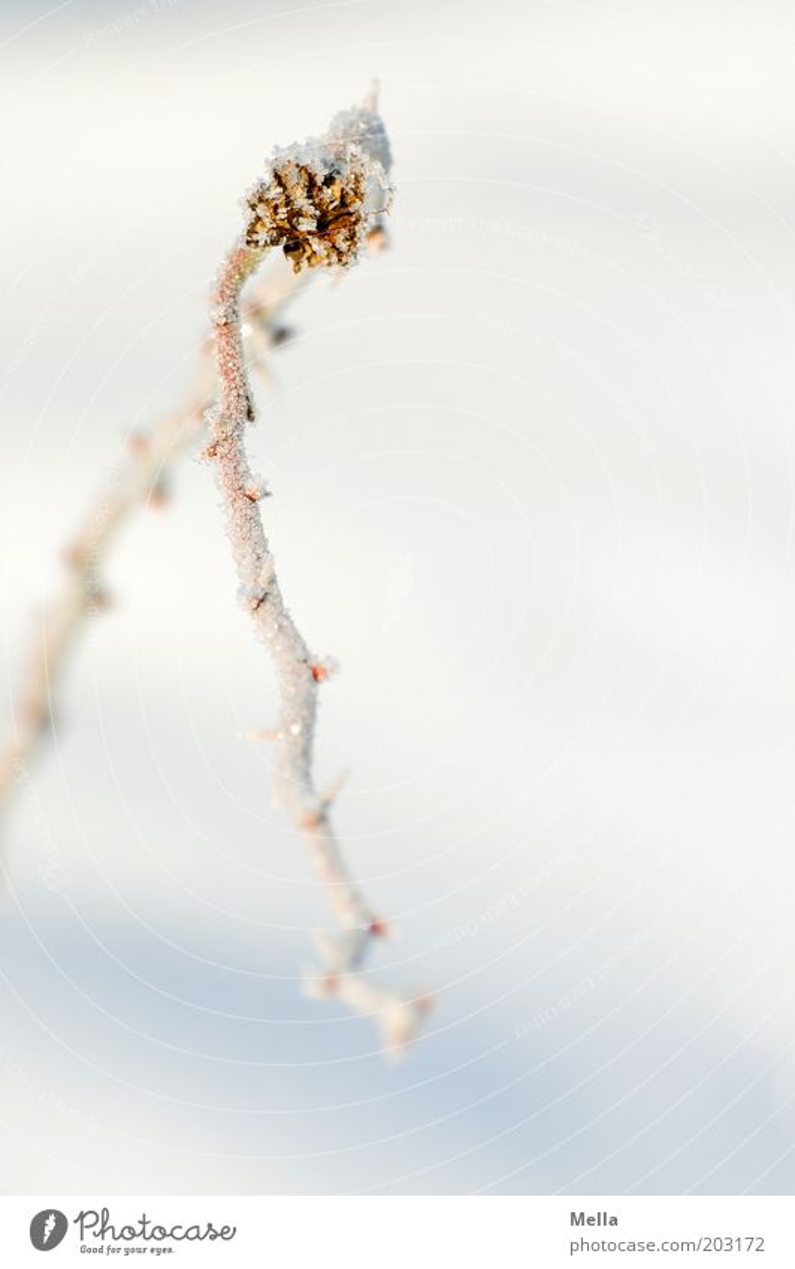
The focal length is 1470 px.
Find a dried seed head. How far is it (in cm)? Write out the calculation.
Location: (322, 195)
Edges: (265, 248), (383, 126)
Size in the image = √((383 - 265)² + (248 - 126)²) = 170 px
Actual size ≈ 1.7 cm
Depth = focal length · actual size / size in the image = 1470 · 1.7 / 170 = 14.7 cm
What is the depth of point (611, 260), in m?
0.175
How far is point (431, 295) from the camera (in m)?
0.173
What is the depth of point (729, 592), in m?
0.178
